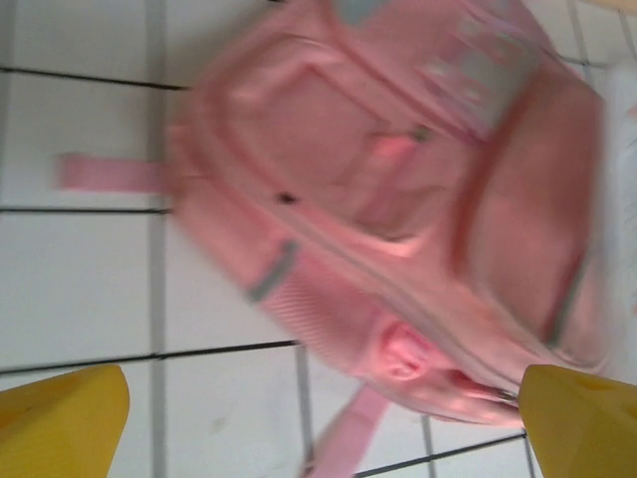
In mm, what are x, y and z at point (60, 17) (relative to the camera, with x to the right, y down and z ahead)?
(-188, -164, 286)

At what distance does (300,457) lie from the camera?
0.277 meters

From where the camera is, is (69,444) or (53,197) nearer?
(69,444)

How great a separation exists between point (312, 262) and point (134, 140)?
0.159 meters

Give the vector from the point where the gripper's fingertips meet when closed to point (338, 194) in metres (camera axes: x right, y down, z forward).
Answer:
(0.013, -0.064, 0.160)

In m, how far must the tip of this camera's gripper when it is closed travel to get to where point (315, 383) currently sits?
0.210

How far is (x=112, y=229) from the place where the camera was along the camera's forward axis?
0.268m

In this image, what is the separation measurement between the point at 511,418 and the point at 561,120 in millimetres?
227

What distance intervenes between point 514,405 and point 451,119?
0.210 meters

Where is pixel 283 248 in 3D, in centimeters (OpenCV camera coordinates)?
(-2.1, 0.5, 24.9)

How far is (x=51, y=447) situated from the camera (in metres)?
0.067

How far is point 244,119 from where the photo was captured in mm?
244

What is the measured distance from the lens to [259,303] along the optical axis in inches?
9.63

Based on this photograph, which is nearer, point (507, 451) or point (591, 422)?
point (591, 422)

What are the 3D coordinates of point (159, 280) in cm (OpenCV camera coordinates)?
(-10.8, 2.7, 27.1)

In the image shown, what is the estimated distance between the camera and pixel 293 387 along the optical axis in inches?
11.24

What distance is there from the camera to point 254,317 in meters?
0.287

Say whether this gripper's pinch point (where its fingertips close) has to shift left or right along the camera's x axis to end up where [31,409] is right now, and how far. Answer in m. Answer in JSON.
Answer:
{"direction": "left", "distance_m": 0.052}

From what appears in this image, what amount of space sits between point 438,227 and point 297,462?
19.0 centimetres

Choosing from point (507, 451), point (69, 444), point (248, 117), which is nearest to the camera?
point (69, 444)

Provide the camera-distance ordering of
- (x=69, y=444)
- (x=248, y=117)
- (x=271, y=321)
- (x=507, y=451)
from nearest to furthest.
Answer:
(x=69, y=444)
(x=248, y=117)
(x=271, y=321)
(x=507, y=451)

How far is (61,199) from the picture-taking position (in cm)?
26.1

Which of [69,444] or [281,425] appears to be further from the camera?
[281,425]

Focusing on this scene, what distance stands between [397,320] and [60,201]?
0.244 m

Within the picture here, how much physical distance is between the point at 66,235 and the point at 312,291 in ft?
0.546

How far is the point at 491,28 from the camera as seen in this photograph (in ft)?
1.123

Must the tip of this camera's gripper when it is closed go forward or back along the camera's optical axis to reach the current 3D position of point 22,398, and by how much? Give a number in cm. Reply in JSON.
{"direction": "back", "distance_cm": 2.1}
